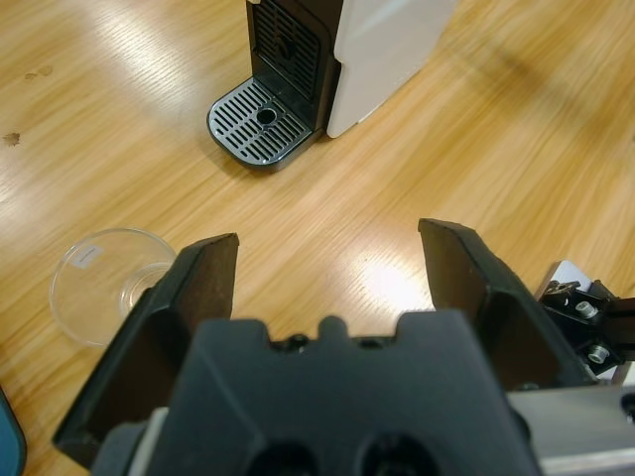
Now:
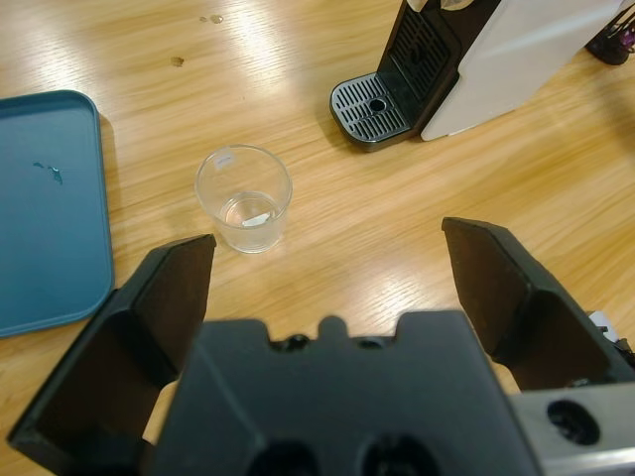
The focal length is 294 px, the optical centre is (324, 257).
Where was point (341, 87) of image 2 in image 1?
[217, 108]
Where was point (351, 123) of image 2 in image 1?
[242, 147]
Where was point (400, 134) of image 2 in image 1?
[303, 141]
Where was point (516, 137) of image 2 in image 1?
[430, 100]
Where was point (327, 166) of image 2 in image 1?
[233, 203]
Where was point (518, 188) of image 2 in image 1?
[448, 157]
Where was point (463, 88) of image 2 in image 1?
[351, 73]
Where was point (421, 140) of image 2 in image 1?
[329, 138]
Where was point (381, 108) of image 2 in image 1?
[272, 118]
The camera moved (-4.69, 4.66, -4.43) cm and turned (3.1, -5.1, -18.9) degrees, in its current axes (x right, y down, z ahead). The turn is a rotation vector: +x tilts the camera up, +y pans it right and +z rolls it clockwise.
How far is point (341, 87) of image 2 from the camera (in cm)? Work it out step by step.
In image 1: (217, 108)
Lens distortion: small
Without the rotation = (217, 108) rotated by (-3.1, 5.1, 18.9) degrees = (296, 109)
Shift in x = 296 - 341 = -45 px
Pixels from centre = 296 - 324 = -28 px
Depth = (focal length * move right - pixels from centre * move ahead) / shift = (294 * (-4.69) - (-28) * (-4.43)) / (-45) = (-1378.86 - 124.04) / (-45) = -1502.9 / (-45) = 33.4 cm
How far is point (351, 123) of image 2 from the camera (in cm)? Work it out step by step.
In image 1: (242, 147)
Lens distortion: small
Without the rotation = (242, 147) rotated by (-3.1, 5.1, 18.9) degrees = (306, 150)
Shift in x = 306 - 351 = -45 px
Pixels from centre = 306 - 324 = -18 px
Depth = (focal length * move right - pixels from centre * move ahead) / shift = (294 * (-4.69) - (-18) * (-4.43)) / (-45) = (-1378.86 - 79.74) / (-45) = -1458.6 / (-45) = 32.4 cm
